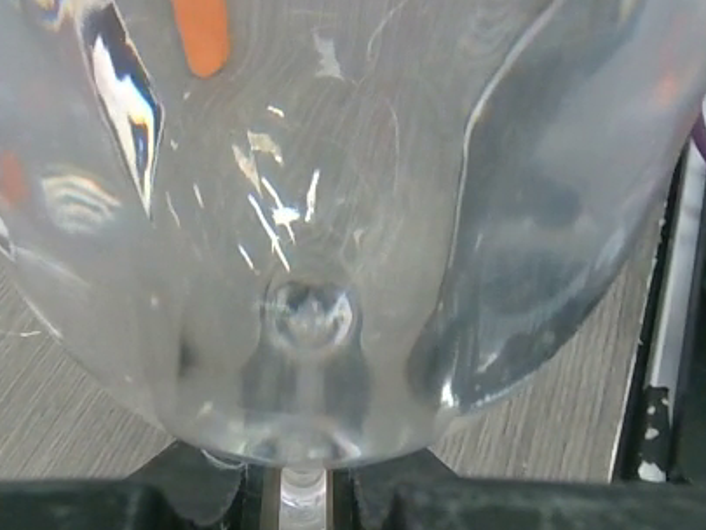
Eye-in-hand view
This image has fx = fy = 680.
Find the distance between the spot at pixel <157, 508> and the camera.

~3.8 centimeters

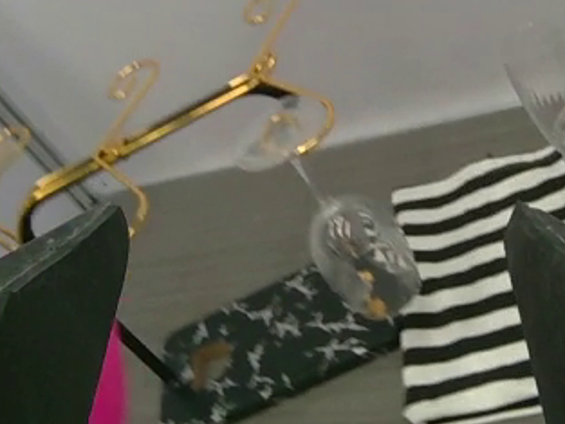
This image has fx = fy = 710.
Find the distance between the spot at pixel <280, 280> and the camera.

~78.7 centimeters

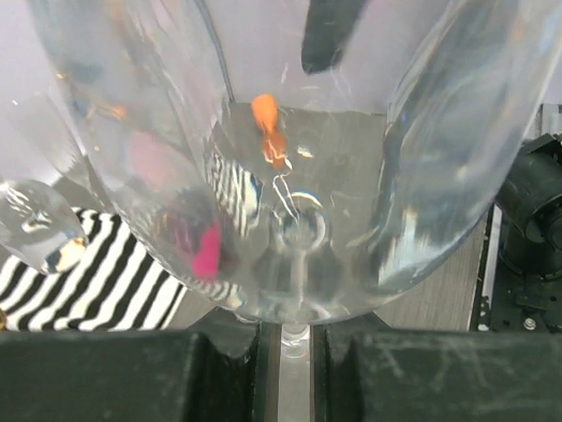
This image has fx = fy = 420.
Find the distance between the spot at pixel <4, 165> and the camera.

~70.9 centimeters

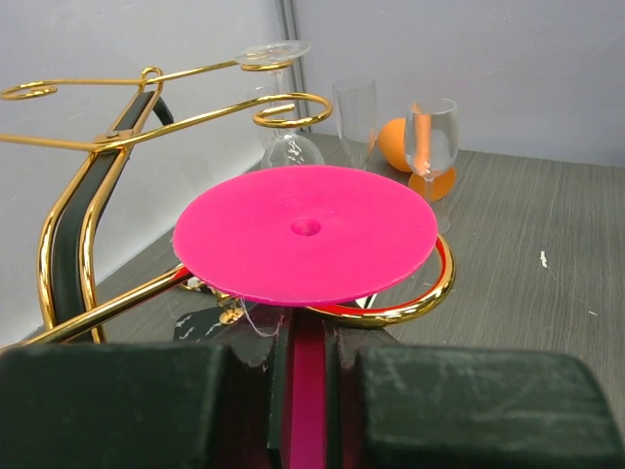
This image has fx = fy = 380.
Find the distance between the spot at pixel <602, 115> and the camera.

~65.2 centimeters

